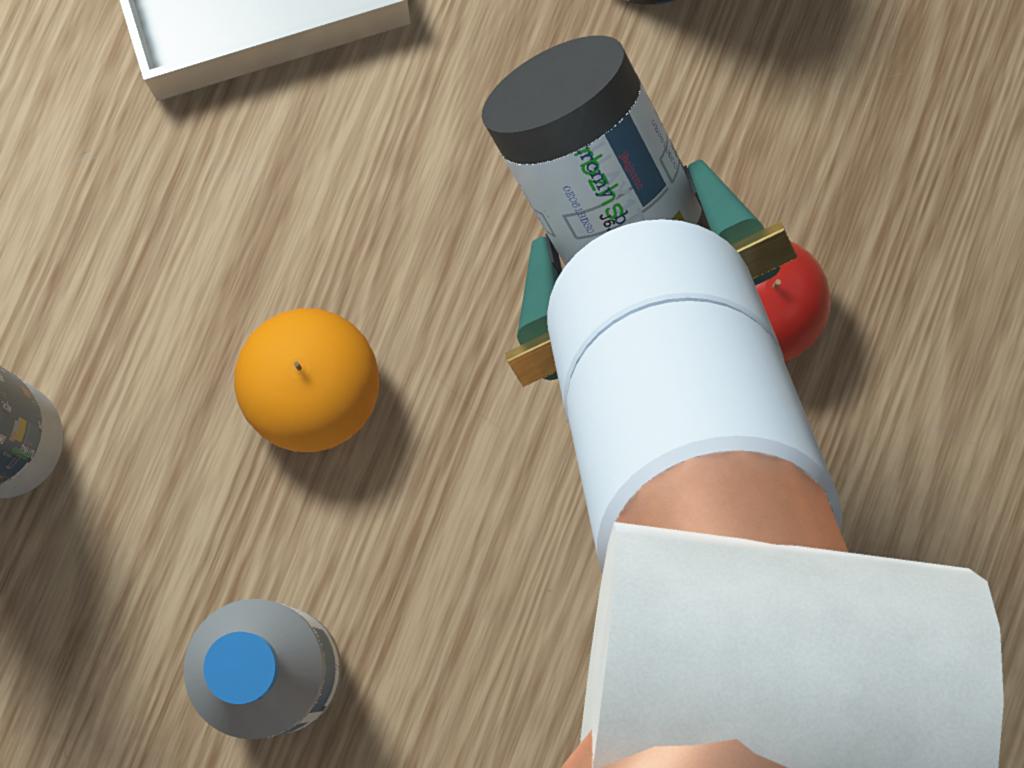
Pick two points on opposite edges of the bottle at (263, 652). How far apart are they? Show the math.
True span ≈ 6.0 cm
Opposite edges: (263, 599), (263, 737)
Apparent span = 737 − 599 = 138 px
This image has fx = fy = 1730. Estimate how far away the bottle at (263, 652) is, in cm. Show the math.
Distance from the camera = focal length × true span ÷ apparent span = 1730 × 6.0 ÷ 138 = 75.2 cm
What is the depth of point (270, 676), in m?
0.721
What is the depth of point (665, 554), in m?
0.435
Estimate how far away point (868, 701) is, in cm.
41.1
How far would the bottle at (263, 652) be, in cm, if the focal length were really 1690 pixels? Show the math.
Distance from the camera = focal length × true span ÷ apparent span = 1690 × 6.0 ÷ 138 = 73.5 cm
